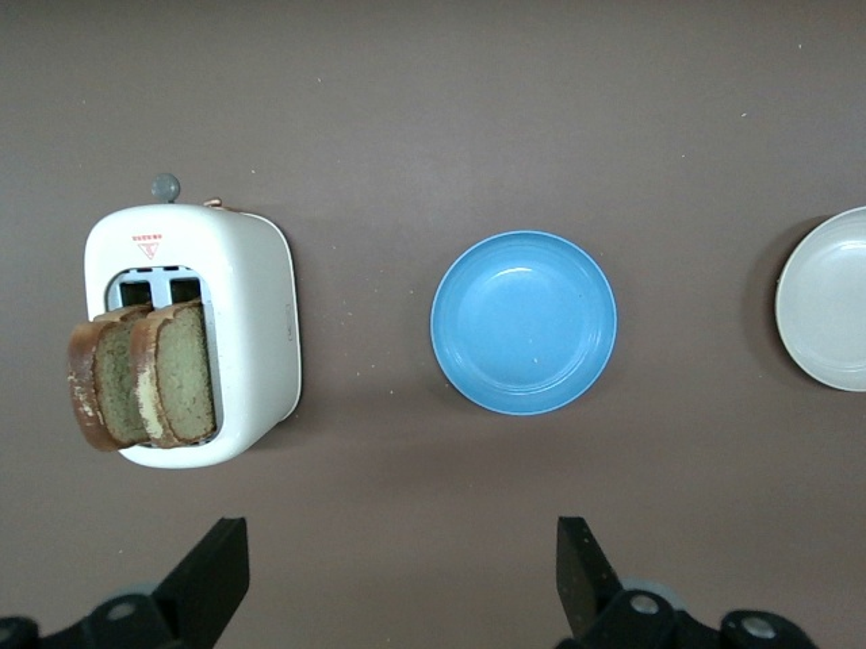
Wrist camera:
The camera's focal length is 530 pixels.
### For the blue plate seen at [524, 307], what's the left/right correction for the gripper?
104 mm right

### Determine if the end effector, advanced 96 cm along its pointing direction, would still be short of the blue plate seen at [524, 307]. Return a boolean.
False

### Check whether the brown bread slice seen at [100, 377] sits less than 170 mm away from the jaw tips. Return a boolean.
False

